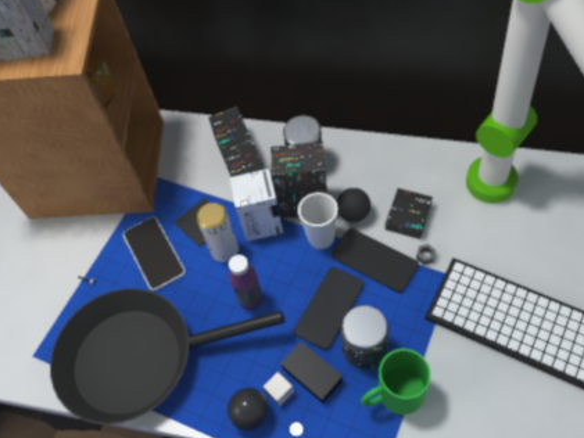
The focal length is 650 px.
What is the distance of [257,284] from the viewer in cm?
113.1

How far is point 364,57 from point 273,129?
0.242 metres

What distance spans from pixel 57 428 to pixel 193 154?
0.983 m

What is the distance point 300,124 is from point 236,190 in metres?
0.197

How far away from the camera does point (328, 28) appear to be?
4.211ft

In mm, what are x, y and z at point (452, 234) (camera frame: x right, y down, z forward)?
(303, 30, 1227)

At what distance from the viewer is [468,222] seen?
48.74 inches

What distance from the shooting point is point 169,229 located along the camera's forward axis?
1.291 m

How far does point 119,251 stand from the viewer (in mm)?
1276

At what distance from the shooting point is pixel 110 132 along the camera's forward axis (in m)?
1.099

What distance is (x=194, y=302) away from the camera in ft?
3.949

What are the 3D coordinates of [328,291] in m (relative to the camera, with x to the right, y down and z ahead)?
(0.065, 0.131, 1.181)

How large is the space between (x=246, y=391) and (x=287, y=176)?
1.223 ft

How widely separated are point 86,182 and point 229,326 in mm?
392

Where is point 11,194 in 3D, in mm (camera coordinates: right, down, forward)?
(-538, -47, 1258)

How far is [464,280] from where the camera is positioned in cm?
115.7

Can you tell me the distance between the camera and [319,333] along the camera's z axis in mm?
1142
